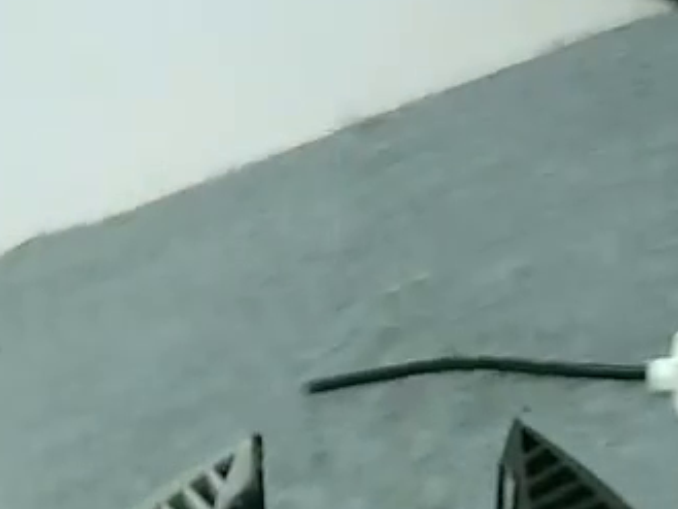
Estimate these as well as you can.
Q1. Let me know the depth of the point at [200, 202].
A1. About 51.0cm.

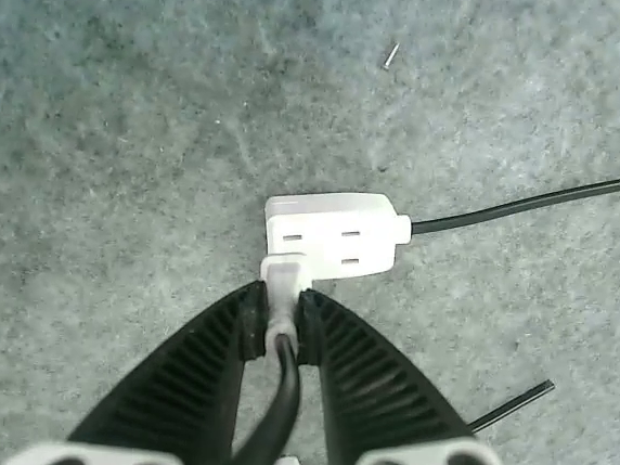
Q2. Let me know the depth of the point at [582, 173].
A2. About 20.6cm.

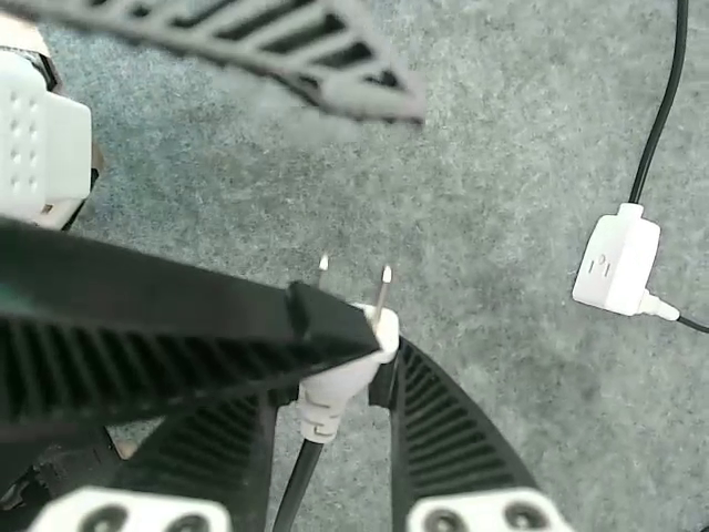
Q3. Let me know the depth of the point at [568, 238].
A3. About 27.6cm.

